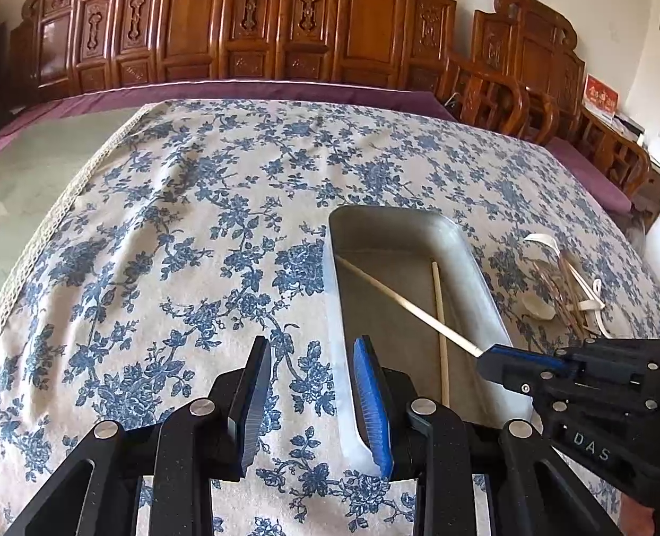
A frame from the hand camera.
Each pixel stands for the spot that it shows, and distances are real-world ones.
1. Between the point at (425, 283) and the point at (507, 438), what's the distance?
About 24.6 centimeters.
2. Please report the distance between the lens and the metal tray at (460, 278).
About 27.8 centimeters.
